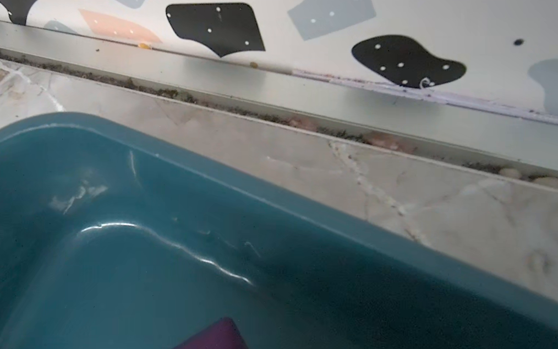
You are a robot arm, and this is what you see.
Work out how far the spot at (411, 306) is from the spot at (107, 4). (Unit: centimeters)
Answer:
Approx. 22.1 cm
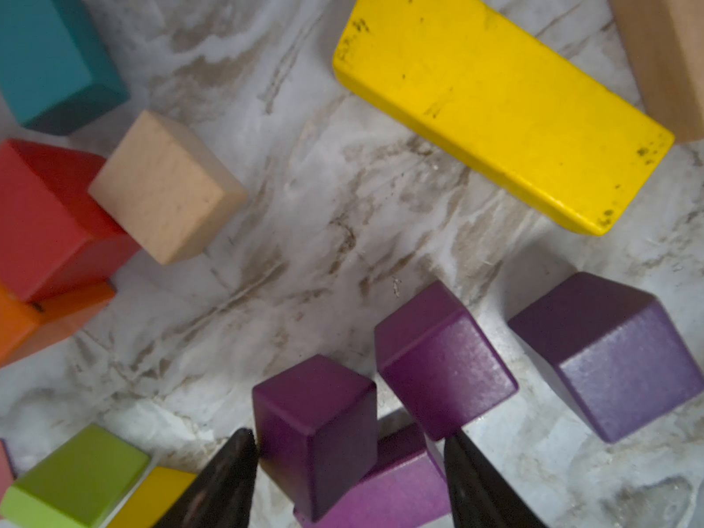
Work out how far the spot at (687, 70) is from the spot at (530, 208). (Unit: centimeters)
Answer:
Approx. 4.4 cm
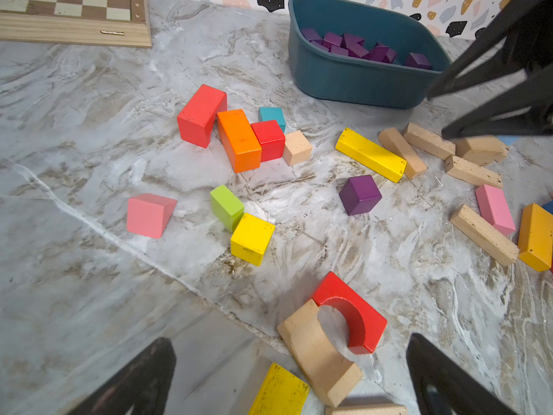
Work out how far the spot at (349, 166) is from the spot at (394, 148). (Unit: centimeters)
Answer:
Approx. 7.3 cm
